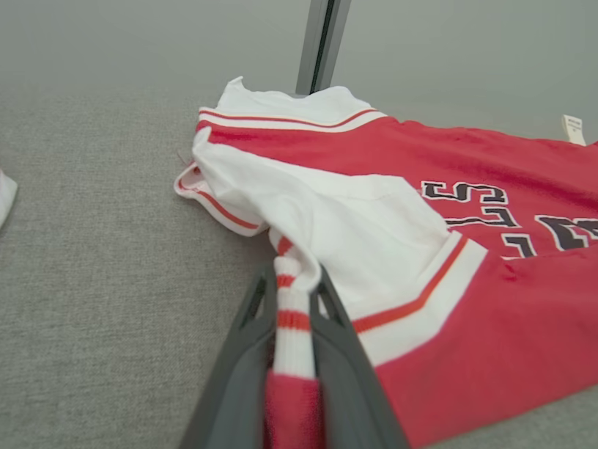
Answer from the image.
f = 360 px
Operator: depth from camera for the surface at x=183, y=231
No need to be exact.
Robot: Around 18 cm.
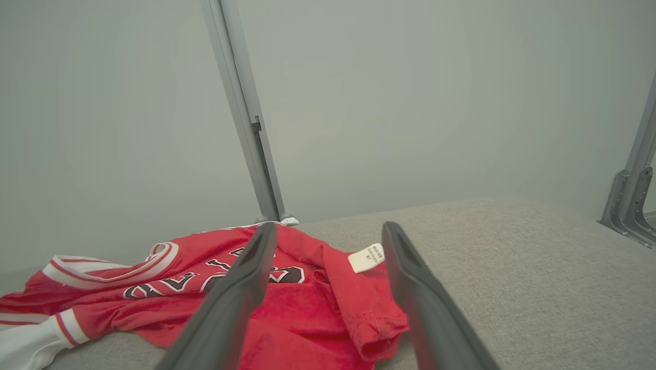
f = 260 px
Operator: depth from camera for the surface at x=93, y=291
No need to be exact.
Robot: Around 24 cm.
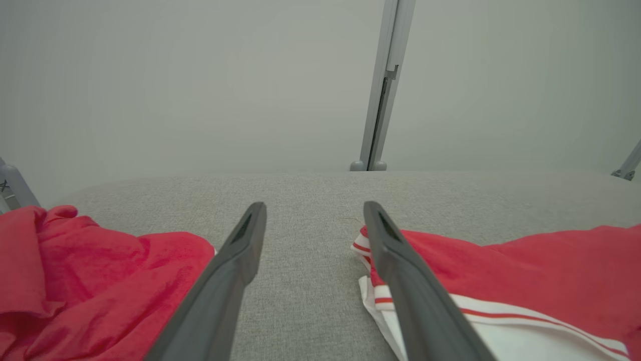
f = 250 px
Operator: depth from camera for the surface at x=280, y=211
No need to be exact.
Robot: Around 28 cm.
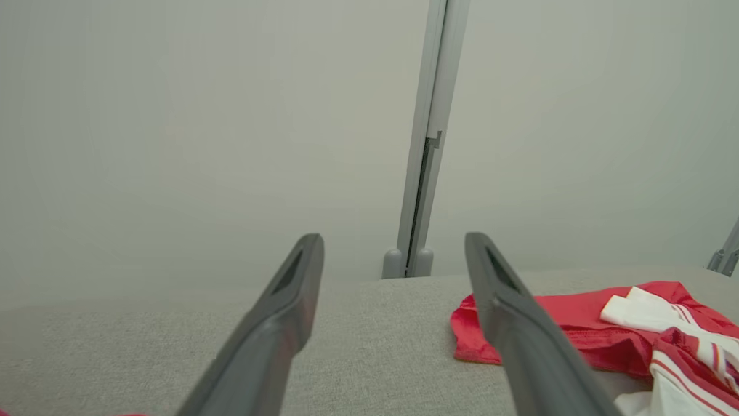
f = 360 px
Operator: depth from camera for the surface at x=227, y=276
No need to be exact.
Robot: Around 71 cm.
